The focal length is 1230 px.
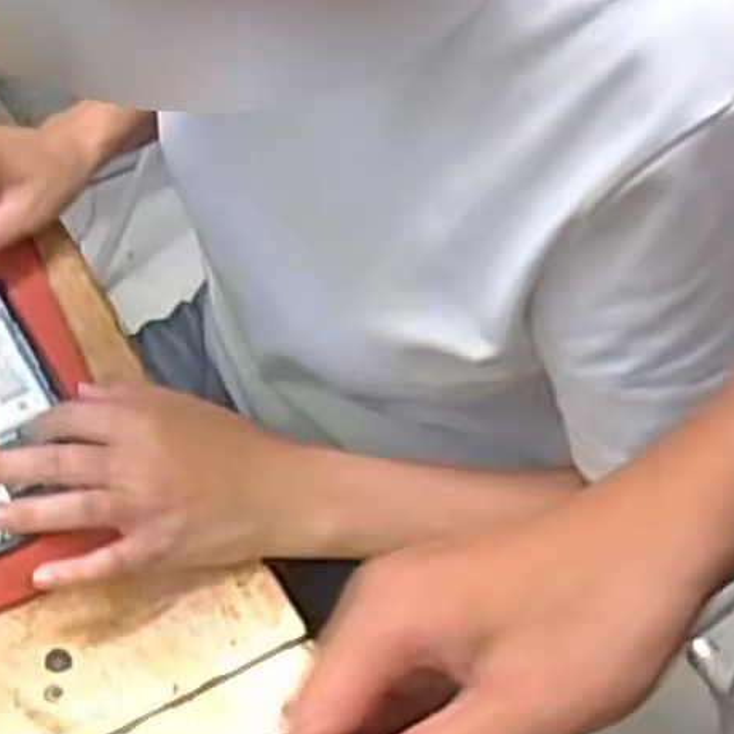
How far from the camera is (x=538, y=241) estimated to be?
501 millimetres

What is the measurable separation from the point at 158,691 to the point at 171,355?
1.099ft

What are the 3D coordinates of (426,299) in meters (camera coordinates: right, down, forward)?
(0.025, -0.029, 0.547)

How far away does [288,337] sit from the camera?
60.3 centimetres

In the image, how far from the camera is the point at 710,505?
1.145 ft

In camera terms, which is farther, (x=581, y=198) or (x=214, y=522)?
(x=214, y=522)

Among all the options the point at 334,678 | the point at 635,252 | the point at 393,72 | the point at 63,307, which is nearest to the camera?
the point at 334,678

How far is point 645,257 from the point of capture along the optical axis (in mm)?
483

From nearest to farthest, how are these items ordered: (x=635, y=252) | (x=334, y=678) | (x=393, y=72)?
1. (x=334, y=678)
2. (x=635, y=252)
3. (x=393, y=72)

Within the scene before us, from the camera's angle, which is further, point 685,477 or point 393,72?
point 393,72

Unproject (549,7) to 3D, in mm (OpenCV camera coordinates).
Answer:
(66, -133, 474)

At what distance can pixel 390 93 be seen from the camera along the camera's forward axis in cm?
53.3

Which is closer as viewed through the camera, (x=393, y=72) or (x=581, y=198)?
(x=581, y=198)

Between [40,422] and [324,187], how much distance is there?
18.3cm

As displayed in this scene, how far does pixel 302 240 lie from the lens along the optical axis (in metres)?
0.564

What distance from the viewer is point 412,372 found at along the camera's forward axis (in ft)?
1.906

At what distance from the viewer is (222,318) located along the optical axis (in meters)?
0.684

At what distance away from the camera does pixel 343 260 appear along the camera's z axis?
556 millimetres

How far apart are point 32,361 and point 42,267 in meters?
0.067

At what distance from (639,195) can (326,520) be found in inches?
8.40

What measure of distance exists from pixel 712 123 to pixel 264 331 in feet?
0.806

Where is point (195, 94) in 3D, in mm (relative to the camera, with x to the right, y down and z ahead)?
(-75, -118, 533)

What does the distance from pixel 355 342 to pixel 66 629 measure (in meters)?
0.191
